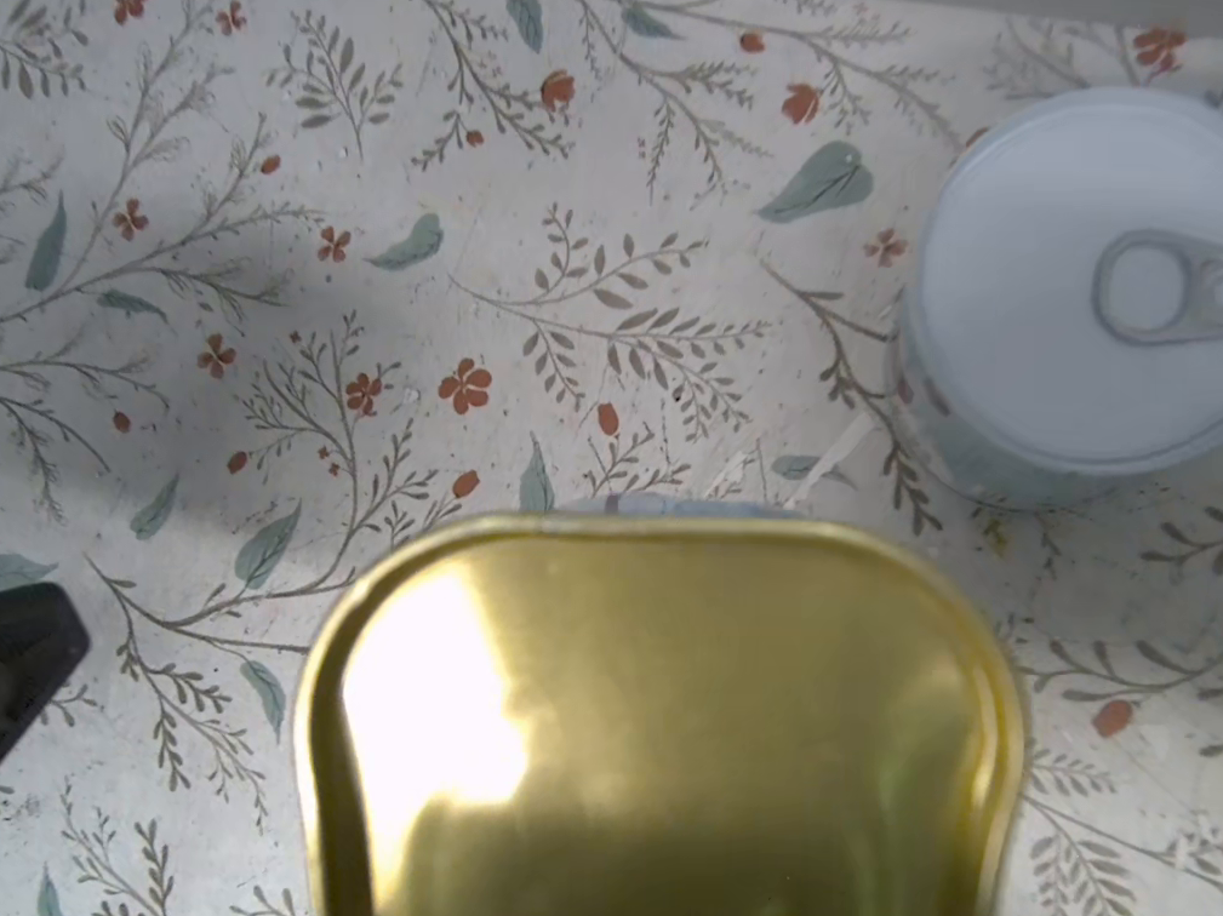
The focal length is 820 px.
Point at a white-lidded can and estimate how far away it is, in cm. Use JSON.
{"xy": [1101, 333], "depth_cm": 16.5}
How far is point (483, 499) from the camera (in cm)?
25.4
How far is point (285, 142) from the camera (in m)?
0.281
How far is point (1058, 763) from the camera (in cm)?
21.3
